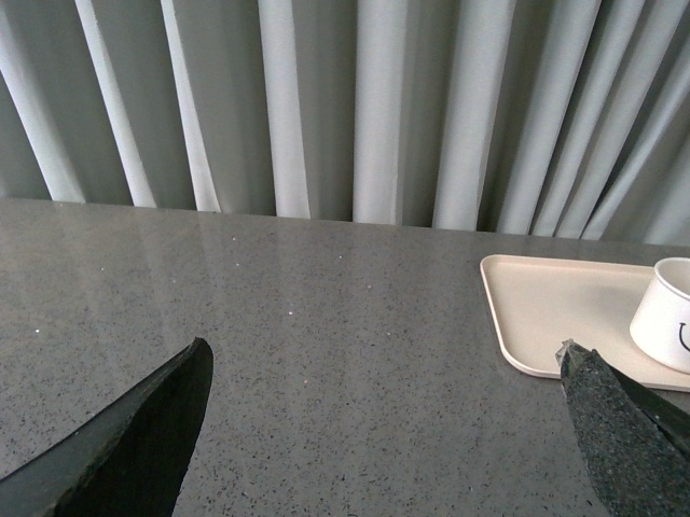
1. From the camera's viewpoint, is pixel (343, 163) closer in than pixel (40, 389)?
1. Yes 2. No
2. No
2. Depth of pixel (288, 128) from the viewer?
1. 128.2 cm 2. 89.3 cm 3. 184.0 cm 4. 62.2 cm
4. 62.2 cm
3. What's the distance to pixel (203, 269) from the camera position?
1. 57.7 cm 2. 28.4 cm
1. 57.7 cm
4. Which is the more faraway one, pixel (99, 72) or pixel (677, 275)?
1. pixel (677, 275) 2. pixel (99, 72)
2. pixel (99, 72)
